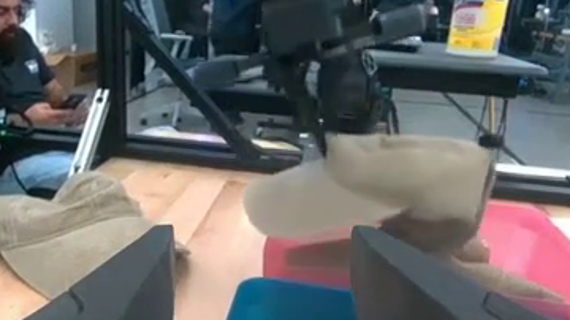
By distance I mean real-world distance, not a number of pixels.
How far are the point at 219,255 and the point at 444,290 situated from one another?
0.470 meters

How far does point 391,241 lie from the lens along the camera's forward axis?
0.099 metres

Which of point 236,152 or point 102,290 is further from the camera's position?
point 236,152

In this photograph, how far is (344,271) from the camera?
0.387 meters

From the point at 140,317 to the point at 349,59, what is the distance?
350 millimetres

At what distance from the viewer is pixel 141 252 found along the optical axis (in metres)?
0.086

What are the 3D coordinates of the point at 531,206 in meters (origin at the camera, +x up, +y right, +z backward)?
(-0.065, 0.339, -0.759)

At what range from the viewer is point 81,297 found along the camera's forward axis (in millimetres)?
68

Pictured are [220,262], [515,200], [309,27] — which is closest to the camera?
[309,27]

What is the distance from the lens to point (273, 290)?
0.362 metres

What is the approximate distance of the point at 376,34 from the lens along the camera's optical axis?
401mm

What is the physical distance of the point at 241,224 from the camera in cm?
60.8

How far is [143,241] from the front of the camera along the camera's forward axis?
0.092 meters

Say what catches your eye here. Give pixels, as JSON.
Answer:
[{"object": "person", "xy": [10, 60]}, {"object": "held hat", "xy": [382, 181]}]

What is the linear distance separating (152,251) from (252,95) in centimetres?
103.4

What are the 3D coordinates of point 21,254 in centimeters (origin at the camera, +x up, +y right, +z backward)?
(-8.9, -24.8, -45.6)

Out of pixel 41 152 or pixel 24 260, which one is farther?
pixel 41 152

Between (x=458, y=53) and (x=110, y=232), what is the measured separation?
3.161 feet
